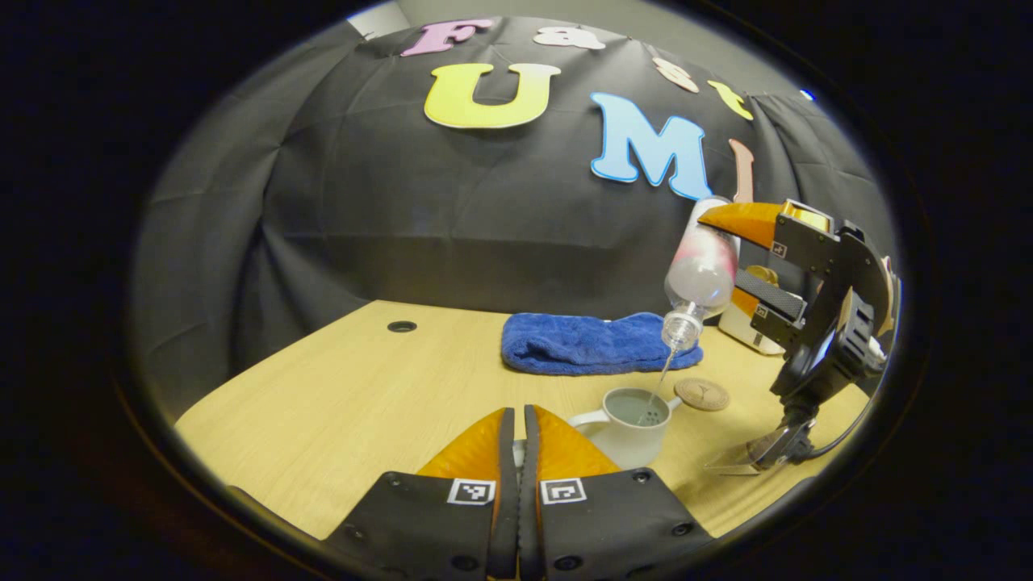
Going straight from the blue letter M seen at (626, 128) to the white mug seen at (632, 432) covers 73.5 cm.
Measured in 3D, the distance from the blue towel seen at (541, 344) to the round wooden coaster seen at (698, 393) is 25.8 cm.
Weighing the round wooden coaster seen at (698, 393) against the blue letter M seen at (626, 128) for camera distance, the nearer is the round wooden coaster.
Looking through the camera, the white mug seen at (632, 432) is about 15.9 cm away.
